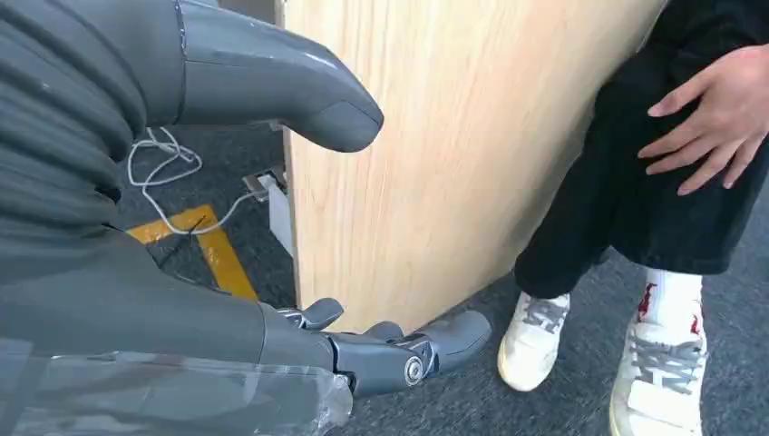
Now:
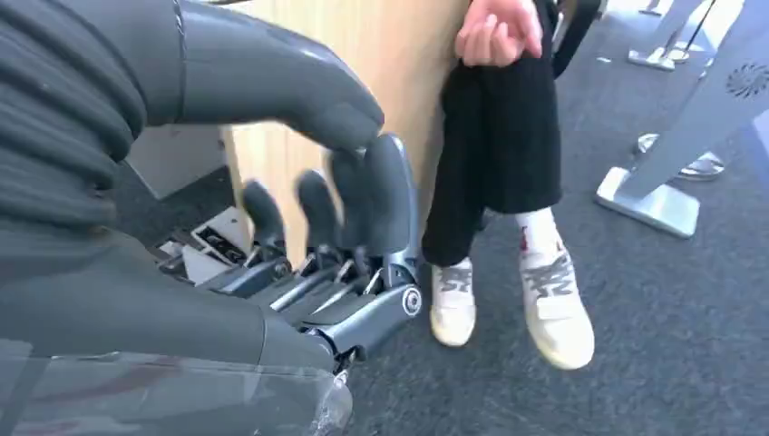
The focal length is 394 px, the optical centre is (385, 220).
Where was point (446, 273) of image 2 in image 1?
[535, 304]
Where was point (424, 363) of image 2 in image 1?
[474, 394]
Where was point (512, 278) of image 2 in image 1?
[617, 335]
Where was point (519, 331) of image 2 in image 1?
[602, 403]
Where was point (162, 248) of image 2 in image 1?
[260, 179]
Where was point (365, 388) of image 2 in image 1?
[399, 394]
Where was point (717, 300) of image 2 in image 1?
out of view
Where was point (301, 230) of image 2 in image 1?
[363, 215]
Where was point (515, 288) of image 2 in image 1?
[616, 348]
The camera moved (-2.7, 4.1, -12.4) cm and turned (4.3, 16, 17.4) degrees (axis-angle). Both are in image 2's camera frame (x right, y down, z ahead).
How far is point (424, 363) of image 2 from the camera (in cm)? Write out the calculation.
In image 1: (474, 394)
Lens distortion: small
With the camera's turn undone = (474, 394) rotated by (-4.3, -16, -17.4) degrees = (417, 404)
Parallax in y = 404 - 363 = 41 px
Pixels from centre = 404 - 220 = 184 px
Depth = (focal length · move down - pixels from centre · move ahead) / parallax = (394 · 4.1 - 184 · (-12.4)) / 41 = (1615.4 - (-2281.6)) / 41 = 3897 / 41 = 95.0 cm
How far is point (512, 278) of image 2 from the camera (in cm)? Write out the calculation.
In image 1: (617, 335)
Lens distortion: small
With the camera's turn undone = (617, 335) rotated by (-4.3, -16, -17.4) degrees = (515, 299)
Parallax in y = 299 - 278 = 21 px
Pixels from centre = 299 - 220 = 79 px
Depth = (focal length · move down - pixels from centre · move ahead) / parallax = (394 · 4.1 - 79 · (-12.4)) / 21 = (1615.4 - (-979.6)) / 21 = 2595 / 21 = 123.6 cm
